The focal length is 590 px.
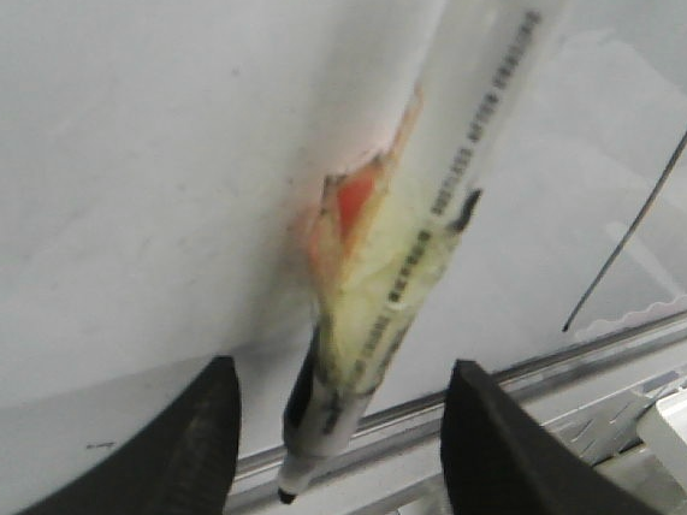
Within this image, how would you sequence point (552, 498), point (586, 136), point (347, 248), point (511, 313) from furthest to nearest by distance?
point (511, 313), point (586, 136), point (347, 248), point (552, 498)

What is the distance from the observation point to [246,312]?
0.385 ft

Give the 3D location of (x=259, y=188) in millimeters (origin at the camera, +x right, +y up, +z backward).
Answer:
(-14, 11, -97)

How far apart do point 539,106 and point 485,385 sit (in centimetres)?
5.7

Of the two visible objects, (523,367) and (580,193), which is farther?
(523,367)

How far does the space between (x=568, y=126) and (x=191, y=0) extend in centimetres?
8.9

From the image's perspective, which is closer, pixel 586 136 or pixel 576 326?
pixel 586 136

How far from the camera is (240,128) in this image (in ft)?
0.286

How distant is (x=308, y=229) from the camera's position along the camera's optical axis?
0.109m

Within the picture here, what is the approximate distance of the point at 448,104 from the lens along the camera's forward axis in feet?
0.252

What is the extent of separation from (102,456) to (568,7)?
126 millimetres

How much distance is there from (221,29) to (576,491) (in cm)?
7.3

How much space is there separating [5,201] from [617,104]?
123mm

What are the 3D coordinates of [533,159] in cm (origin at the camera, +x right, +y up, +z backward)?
(4.2, 2.2, -13.2)

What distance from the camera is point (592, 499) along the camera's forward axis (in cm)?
7.2

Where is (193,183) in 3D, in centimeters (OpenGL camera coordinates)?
(-2.3, 1.1, -9.0)

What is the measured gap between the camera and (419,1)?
0.287 feet

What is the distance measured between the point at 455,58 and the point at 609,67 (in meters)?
0.064

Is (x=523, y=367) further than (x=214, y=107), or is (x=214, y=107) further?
(x=523, y=367)

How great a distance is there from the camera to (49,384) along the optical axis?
10.5cm

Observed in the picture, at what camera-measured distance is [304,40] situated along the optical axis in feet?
0.270

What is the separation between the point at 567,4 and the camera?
101 mm

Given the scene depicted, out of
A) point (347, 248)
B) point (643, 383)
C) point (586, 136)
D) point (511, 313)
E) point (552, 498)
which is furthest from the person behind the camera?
point (643, 383)
